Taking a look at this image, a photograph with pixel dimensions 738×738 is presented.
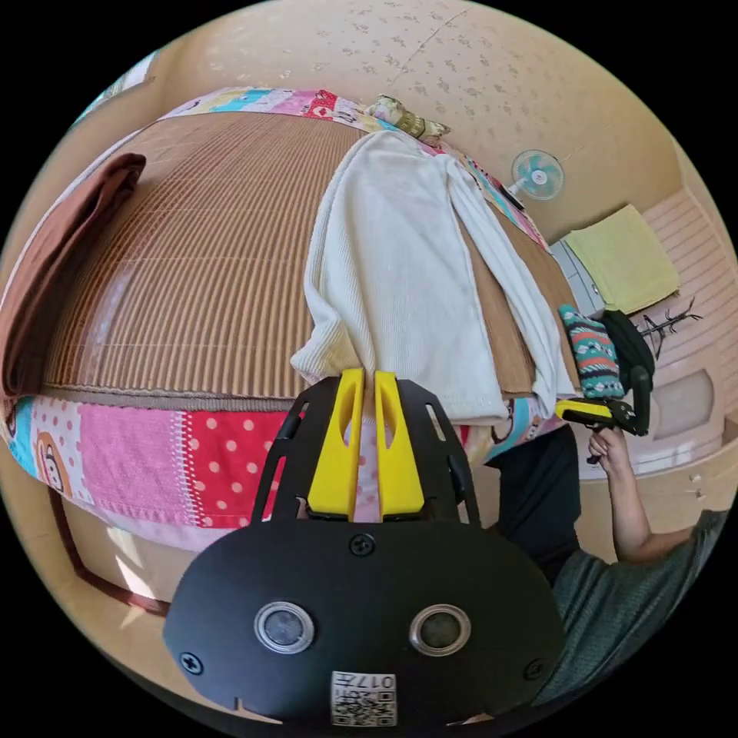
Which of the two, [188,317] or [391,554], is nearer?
[391,554]

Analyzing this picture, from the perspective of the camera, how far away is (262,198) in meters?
0.27

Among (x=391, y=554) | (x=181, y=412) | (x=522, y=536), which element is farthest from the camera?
(x=522, y=536)

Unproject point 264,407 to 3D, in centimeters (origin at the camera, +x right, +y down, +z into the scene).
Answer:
(-11.0, 3.1, 20.2)

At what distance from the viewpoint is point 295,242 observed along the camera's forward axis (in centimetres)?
26.7

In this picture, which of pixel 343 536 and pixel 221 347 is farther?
pixel 221 347

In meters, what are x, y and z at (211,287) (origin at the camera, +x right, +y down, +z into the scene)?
(-0.196, -0.107, 0.207)

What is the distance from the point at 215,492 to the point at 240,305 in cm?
20.5

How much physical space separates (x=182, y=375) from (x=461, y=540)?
259 mm

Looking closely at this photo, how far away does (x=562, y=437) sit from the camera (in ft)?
1.91

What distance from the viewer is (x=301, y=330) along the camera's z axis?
0.785ft

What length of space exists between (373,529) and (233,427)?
0.20 metres

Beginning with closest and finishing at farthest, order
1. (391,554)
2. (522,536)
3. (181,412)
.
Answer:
(391,554) < (181,412) < (522,536)

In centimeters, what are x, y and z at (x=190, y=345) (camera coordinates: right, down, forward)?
(-19.8, -3.3, 18.4)

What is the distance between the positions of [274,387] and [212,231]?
0.838 feet

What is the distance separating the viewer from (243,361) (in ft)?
0.67

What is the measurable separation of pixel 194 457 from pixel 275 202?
388 millimetres

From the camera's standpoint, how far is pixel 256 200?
26.0 cm

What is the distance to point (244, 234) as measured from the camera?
0.785ft

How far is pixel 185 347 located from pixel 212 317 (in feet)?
0.15

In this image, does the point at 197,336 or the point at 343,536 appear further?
the point at 197,336

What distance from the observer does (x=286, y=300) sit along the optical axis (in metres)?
0.24

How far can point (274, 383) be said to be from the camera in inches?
8.38
